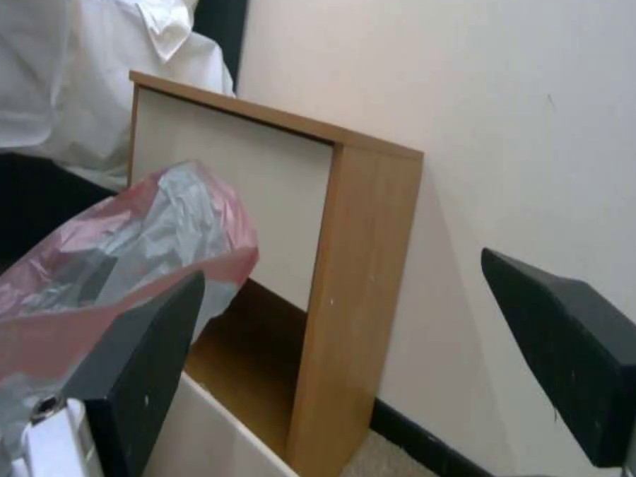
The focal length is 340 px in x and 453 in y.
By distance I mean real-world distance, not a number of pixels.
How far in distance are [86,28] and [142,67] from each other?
9.9 cm

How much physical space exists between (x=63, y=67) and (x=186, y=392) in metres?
0.356

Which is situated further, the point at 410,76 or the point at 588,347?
the point at 410,76

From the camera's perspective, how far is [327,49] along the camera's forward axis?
72.8cm

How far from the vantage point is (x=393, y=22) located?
654 mm

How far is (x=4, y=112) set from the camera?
0.421 m

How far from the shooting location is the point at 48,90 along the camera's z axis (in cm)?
43.2

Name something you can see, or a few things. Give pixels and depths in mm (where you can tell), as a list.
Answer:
- table (352, 263): 457 mm
- bag (119, 263)

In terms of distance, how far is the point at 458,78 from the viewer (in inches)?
23.83

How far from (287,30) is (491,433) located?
2.471ft

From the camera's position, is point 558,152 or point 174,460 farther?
point 558,152

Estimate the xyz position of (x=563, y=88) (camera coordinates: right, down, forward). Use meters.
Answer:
(0.382, -0.175, 0.530)

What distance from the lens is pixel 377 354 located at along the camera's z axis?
670 mm

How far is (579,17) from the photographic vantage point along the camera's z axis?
51.2cm

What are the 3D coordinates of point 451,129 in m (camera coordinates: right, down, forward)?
(0.241, -0.148, 0.620)

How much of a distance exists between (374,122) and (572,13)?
1.097 ft

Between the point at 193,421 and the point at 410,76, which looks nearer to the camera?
the point at 193,421

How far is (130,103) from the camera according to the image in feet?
1.919
